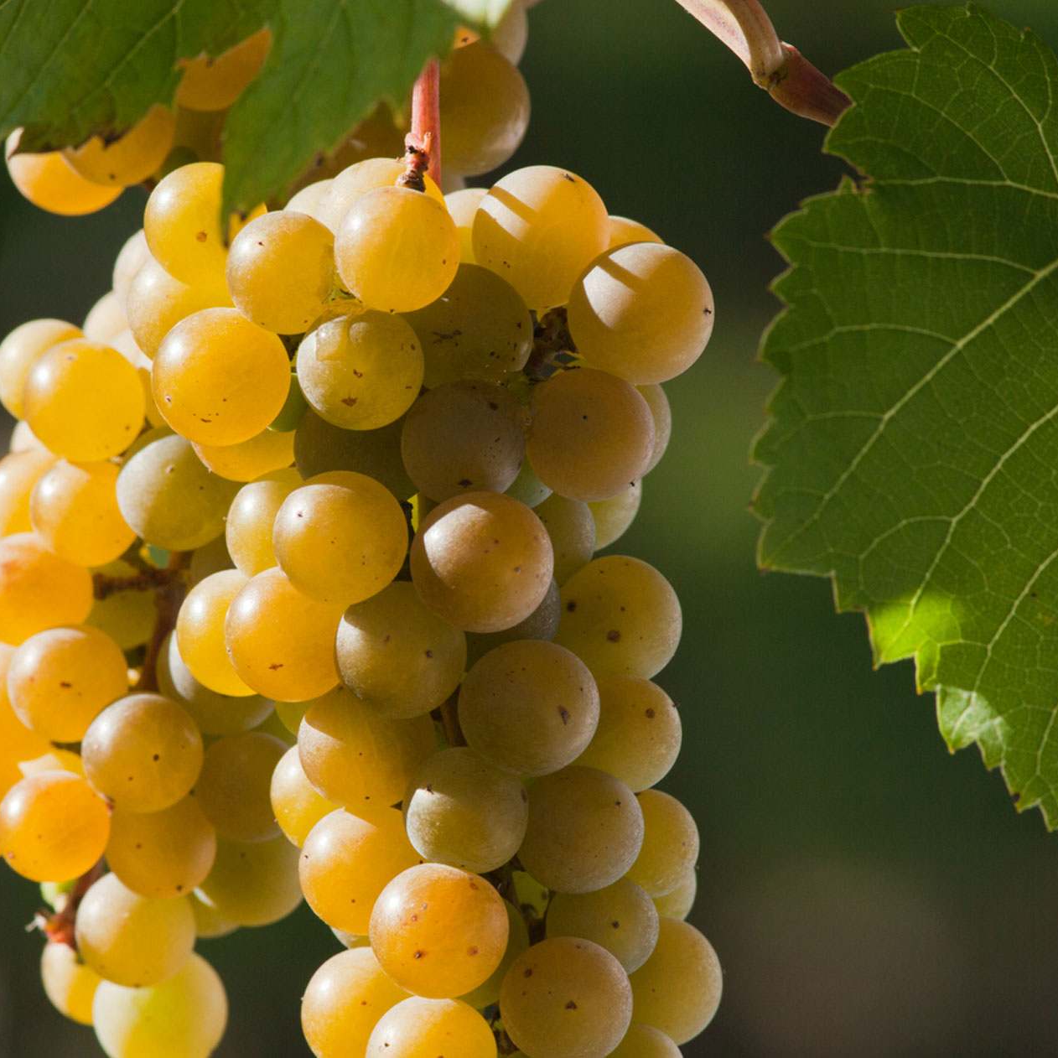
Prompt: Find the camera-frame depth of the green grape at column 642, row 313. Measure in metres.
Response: 0.180 m

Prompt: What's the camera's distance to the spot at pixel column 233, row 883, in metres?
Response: 0.225 m

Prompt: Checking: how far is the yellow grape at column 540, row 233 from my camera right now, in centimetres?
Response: 18.5 cm

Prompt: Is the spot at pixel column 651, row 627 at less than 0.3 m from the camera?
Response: Yes

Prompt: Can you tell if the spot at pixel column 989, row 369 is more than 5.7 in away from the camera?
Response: Yes

